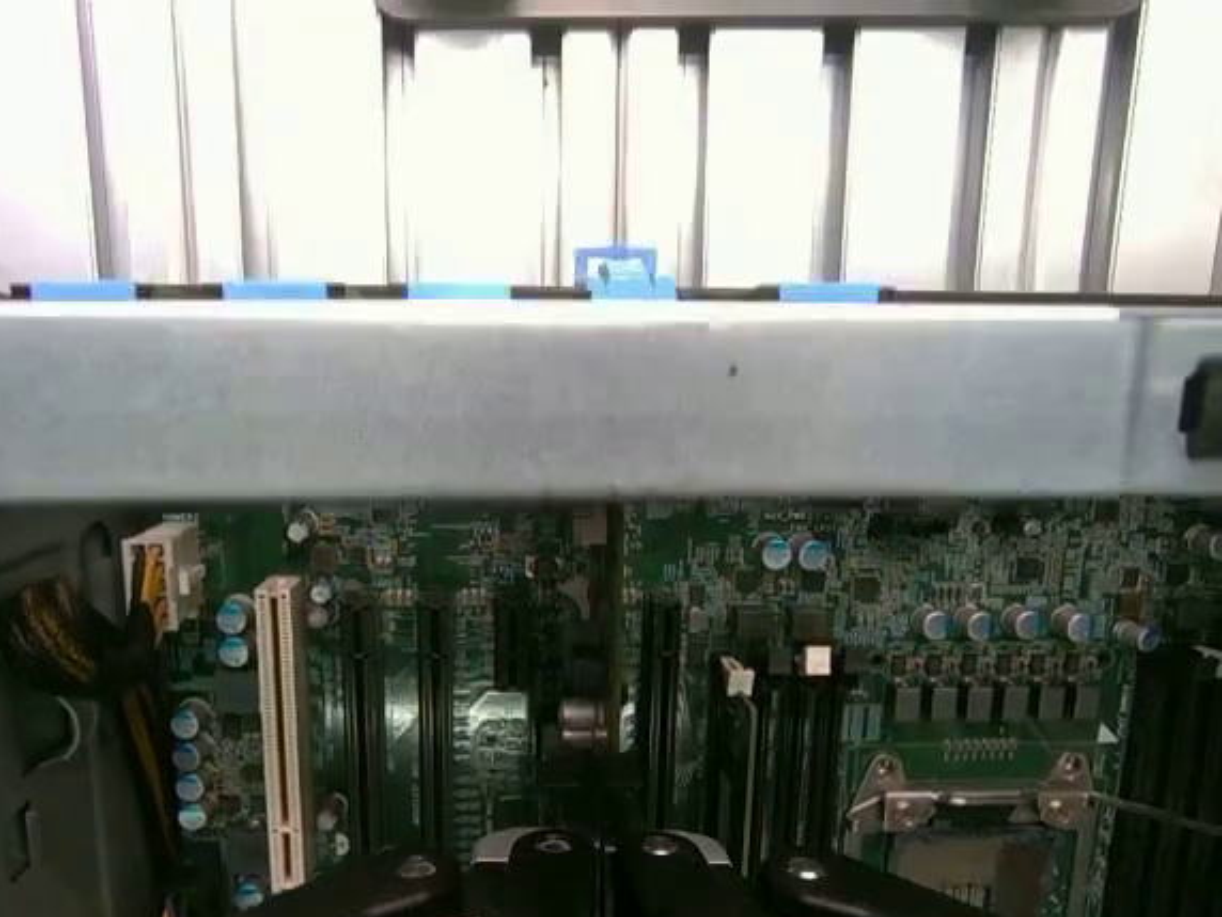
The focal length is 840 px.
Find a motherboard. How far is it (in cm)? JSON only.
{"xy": [891, 682], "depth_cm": 23.8}
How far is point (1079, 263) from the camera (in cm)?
23.9
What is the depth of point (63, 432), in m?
0.07
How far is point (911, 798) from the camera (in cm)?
24.1
